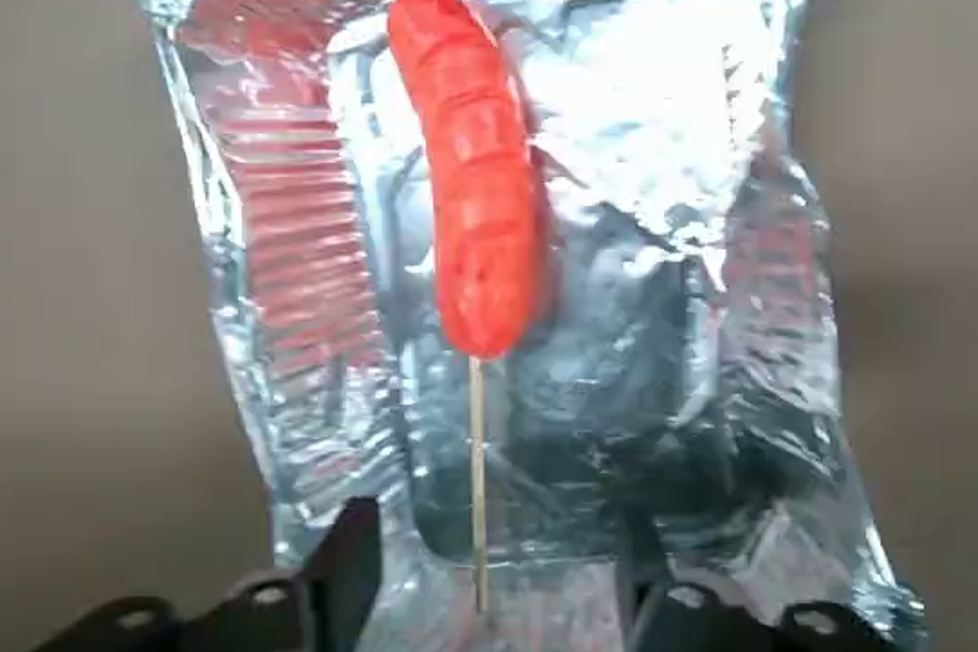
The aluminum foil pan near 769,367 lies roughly 7.6 centimeters from the fingertips.
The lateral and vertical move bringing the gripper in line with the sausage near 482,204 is 0.8 centimeters to the left and 7.2 centimeters up.
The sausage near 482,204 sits 19.3 centimeters from the camera.
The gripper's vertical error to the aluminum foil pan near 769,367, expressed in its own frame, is 3.2 centimeters up.
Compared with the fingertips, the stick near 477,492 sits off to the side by 1.2 centimeters to the left.
